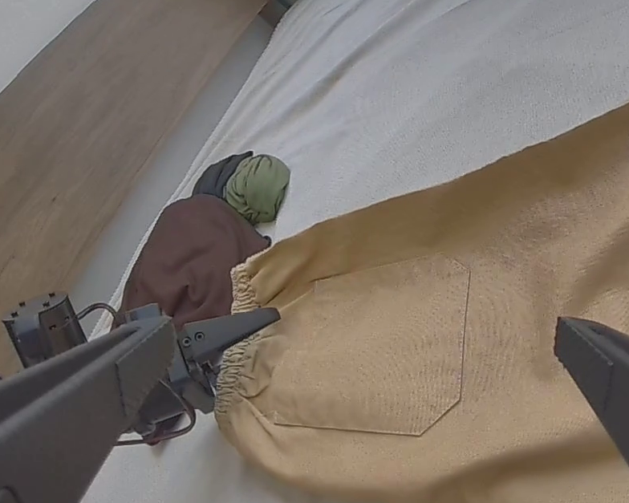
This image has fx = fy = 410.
The distance between the camera and the surface at 162,249 comes out to 607 mm.
The distance separating the surface at 39,127 and the surface at 554,399 is roughly 1078 mm.
From the lens, the surface at 245,385 is about 336 mm away.
Taking depth into account, the surface at 397,255 and the surface at 172,152 are 917 mm apart.
The 3D distance between the surface at 543,436 and the surface at 162,249 comes to 542 mm.
